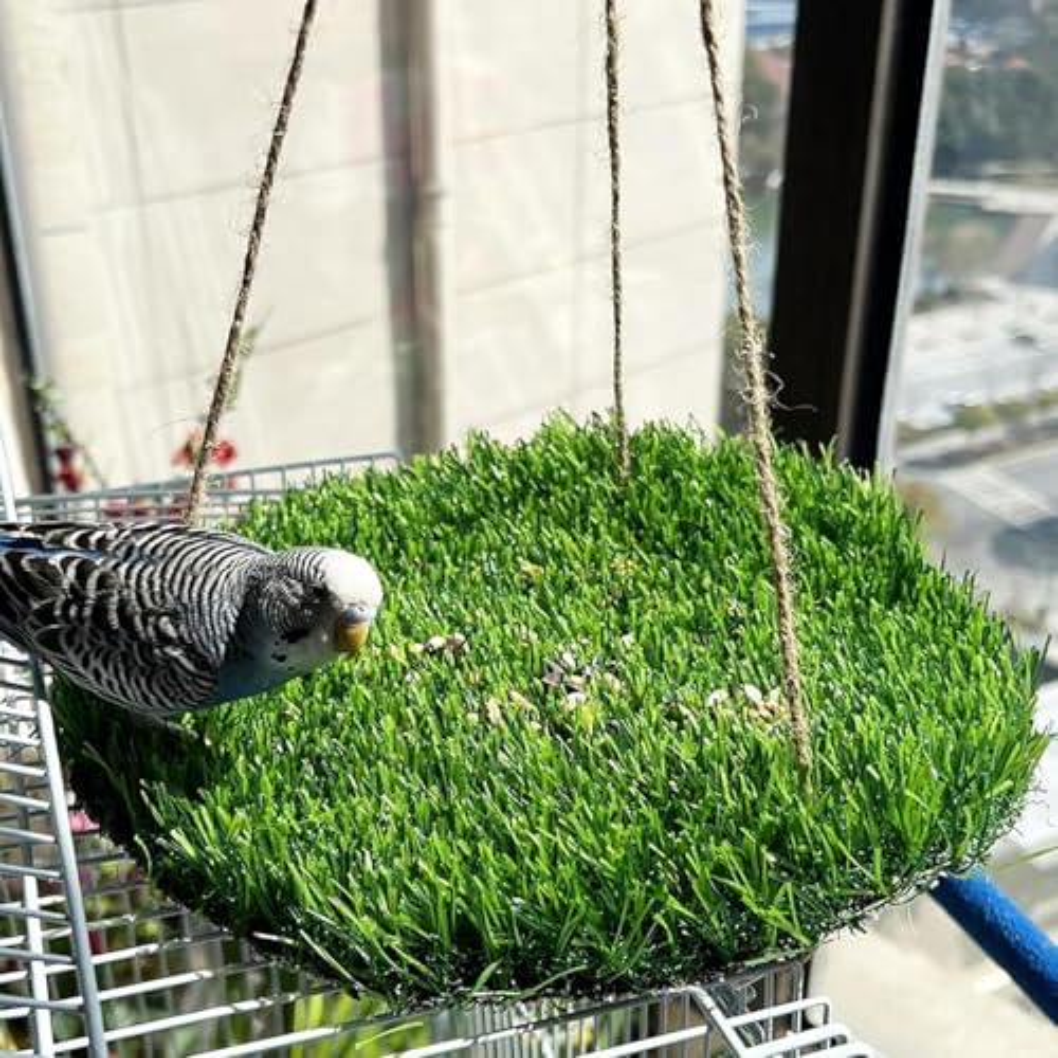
How far from the camera would you say the round grass mat is in centimetres? Roughly is fine. Leave out the unit. Answer: 52
please estimate depth for the spot at pixel (348, 883)
(Unit: centimetres) Roughly is fine. Leave out the unit. Answer: 47
Say which is more distant from the camera: the spot at pixel (500, 625) or the spot at pixel (673, 834). Answer: spot at pixel (500, 625)
Let me know the depth of the spot at pixel (487, 648). (Unit: centimetres) Roughly is fine. Leave out the unit. Answer: 55
How far is the spot at pixel (500, 625) located from the round grass mat at pixel (582, 724) in centimetres? Roughly is fine. Leave out the unit. Answer: 6
Can you estimate how far the spot at pixel (348, 883) is from the spot at pixel (487, 648) in centimetres? Roughly is fine. Leave out the unit. Answer: 10
